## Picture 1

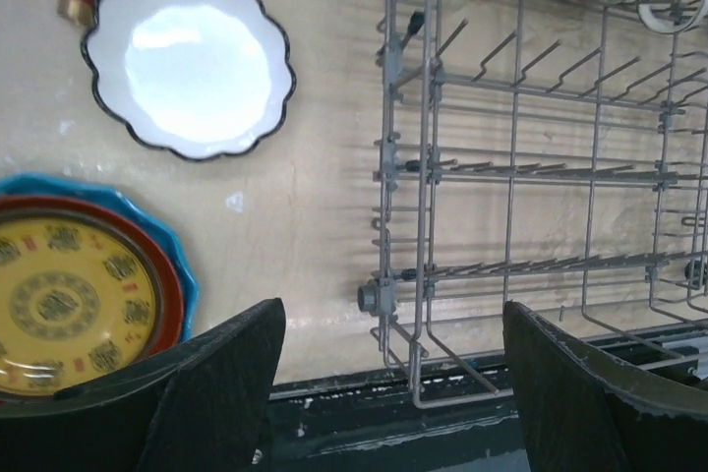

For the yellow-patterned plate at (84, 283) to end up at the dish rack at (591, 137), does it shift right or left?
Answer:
right
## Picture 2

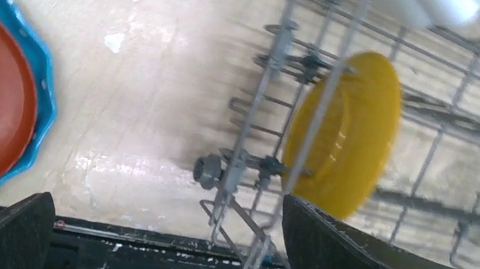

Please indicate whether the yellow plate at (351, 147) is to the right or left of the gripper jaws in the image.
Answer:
right
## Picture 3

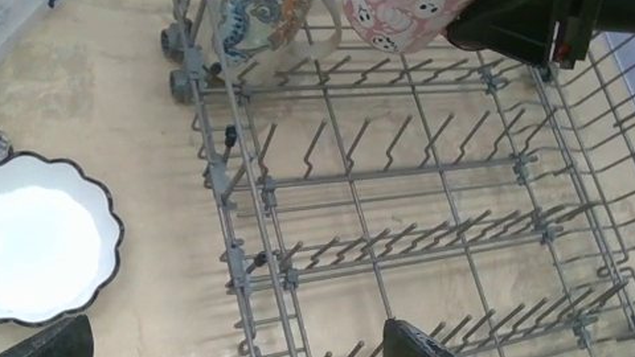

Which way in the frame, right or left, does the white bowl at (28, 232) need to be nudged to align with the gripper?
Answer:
right
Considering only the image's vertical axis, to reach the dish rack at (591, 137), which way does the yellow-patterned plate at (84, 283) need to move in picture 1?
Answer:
up
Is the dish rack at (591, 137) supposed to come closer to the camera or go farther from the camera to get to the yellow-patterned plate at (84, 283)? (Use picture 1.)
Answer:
closer
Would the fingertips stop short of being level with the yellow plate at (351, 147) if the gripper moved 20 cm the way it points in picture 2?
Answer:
no
